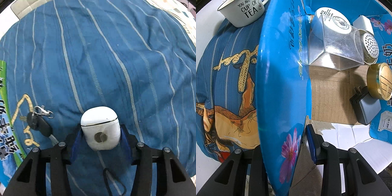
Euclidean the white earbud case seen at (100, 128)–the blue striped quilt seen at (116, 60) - 3.8 inches.
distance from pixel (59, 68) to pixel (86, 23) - 4.6 inches.
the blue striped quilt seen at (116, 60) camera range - 5.0 inches.
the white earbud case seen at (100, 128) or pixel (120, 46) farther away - Pixel (120, 46).
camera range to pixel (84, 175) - 5.1 inches.
